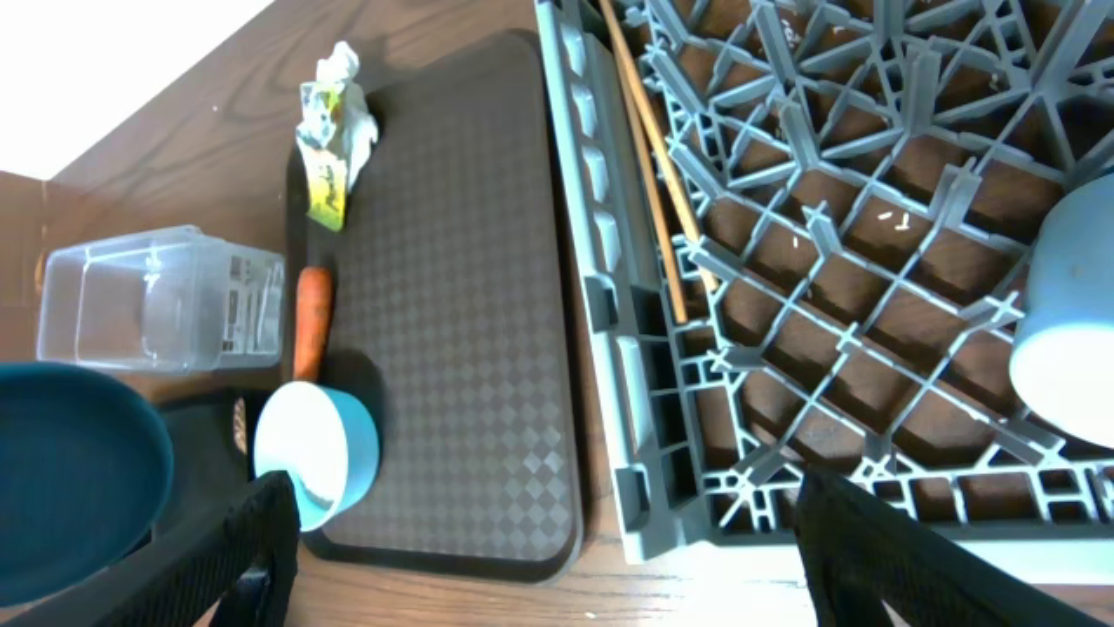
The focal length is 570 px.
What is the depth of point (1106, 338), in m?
0.18
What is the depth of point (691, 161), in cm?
28.9
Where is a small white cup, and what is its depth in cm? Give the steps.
Pixel: (315, 434)
Edges: (273, 395), (358, 499)
Span in pixels = √((358 - 273)² + (499 - 395)²) = 134 px
True span ≈ 11.7 cm
Depth = focal length · true span / span in pixels = 570 · 11.7 / 134 = 49.8 cm
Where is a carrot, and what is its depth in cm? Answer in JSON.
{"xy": [315, 279], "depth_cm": 50.7}
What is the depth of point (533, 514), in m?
0.40
